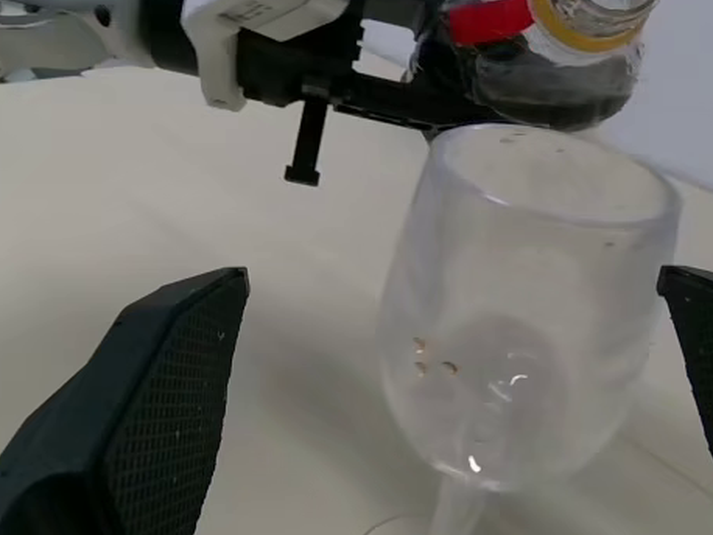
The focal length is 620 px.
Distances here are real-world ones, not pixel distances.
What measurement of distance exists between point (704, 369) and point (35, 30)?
0.695 ft

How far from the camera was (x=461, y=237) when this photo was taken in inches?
5.52

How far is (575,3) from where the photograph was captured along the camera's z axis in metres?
0.146

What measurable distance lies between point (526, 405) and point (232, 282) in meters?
0.084

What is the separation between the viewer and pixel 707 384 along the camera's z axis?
0.088 meters

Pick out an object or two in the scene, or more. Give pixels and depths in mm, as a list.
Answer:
- dark drink (548,98): 171 mm

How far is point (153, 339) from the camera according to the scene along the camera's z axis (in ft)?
0.236

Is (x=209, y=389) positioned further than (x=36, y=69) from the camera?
No

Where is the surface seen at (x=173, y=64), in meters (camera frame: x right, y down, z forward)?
(-0.064, -0.071, 0.213)

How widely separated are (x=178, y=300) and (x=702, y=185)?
26.27 inches

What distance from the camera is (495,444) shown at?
0.155 m

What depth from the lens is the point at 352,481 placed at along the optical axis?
281 millimetres

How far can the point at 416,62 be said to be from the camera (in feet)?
0.652

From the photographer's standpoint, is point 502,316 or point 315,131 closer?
point 502,316

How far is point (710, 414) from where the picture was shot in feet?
0.286

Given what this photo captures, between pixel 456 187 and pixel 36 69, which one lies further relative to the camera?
pixel 36 69

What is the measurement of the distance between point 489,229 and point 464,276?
14 mm

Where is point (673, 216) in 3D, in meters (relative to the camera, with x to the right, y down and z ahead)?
(0.073, -0.012, 0.137)
